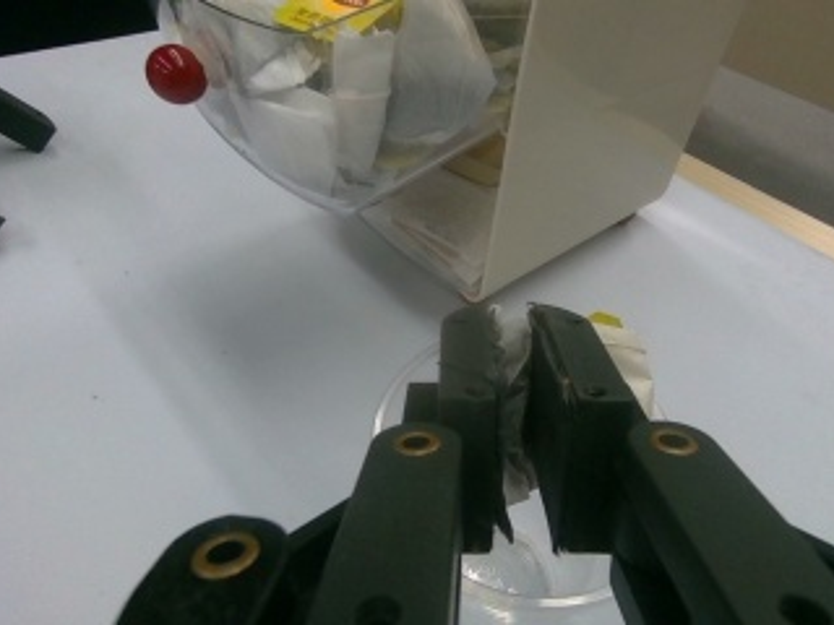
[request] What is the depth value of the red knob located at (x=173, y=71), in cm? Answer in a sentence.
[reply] Measured from the camera, the red knob located at (x=173, y=71) is 17.0 centimeters away.
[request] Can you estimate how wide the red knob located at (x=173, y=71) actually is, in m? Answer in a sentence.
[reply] A gripper closing on the red knob located at (x=173, y=71) needs an opening of about 0.016 meters.
